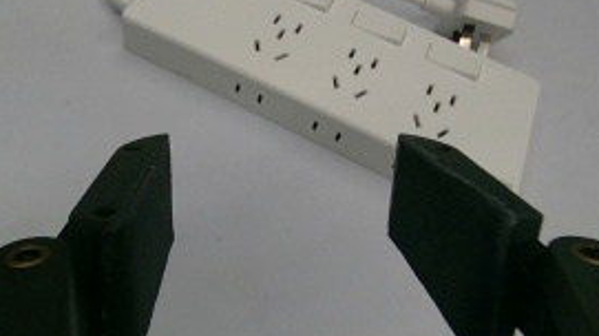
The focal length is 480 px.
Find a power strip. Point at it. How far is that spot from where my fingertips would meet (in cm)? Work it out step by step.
Where the fingertips would meet: pixel (293, 200), depth ~ 11.4 cm
Power strip: pixel (337, 69), depth ~ 24.6 cm
Forward = object depth - fingertip depth = 24.6 - 11.4 = 13.2 cm
Right of the fingertips ~ 3.4 cm
Down from the fingertips ~ -5.8 cm
Straight-line distance = sqrt(forward**2 + right**2 + down**2) = sqrt(13.2**2 + 3.4**2 + (-5.8)**2) = 14.8 cm
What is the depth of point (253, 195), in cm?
23.2
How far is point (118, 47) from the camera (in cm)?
26.6
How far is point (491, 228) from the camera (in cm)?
7.9
